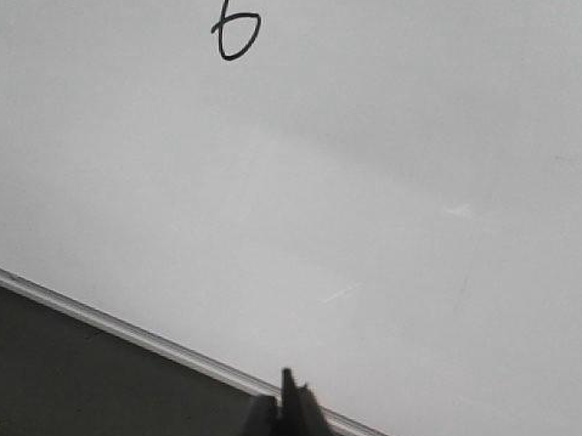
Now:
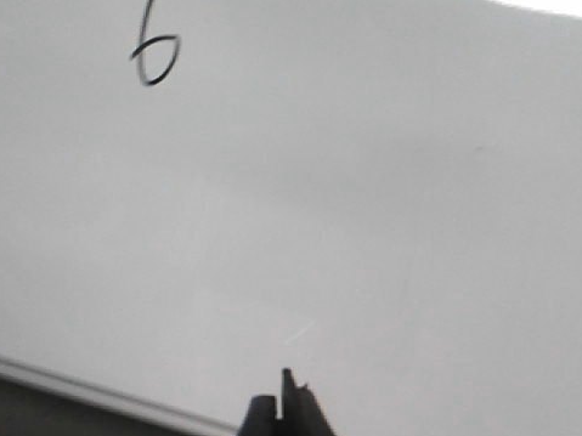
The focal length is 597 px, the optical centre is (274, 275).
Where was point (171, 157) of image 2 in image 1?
[242, 133]
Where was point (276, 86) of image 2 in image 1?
[355, 73]
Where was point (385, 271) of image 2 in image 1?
[444, 266]
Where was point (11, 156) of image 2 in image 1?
[85, 116]
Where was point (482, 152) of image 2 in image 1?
[561, 160]
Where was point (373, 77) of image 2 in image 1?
[457, 73]
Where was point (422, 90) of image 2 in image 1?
[506, 91]
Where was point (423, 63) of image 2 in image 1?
[511, 64]
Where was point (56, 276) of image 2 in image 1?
[119, 235]
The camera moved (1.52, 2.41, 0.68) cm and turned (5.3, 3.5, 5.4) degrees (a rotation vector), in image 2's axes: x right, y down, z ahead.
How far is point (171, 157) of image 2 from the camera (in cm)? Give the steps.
In image 1: (242, 133)
Lens distortion: small
With the camera's turn undone = (242, 133) rotated by (-5.3, -3.5, -5.4) degrees = (196, 195)
Shift in y = 195 − 157 = 38 px
Pixels from centre = 195 − 275 = -80 px
Depth = (focal length × move down − pixels from centre × move ahead) / shift = (597 × 2.41 − (-80) × 0.68) / 38 = (1438.77 − (-54.4)) / 38 = 1493.17 / 38 = 39.3 cm
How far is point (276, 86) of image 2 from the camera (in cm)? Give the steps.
In image 1: (355, 73)
Lens distortion: small
With the camera's turn undone = (355, 73) rotated by (-5.3, -3.5, -5.4) degrees = (300, 129)
Shift in y = 129 − 86 = 43 px
Pixels from centre = 129 − 275 = -146 px
Depth = (focal length × move down − pixels from centre × move ahead) / shift = (597 × 2.41 − (-146) × 0.68) / 43 = (1438.77 − (-99.28)) / 43 = 1538.05 / 43 = 35.8 cm
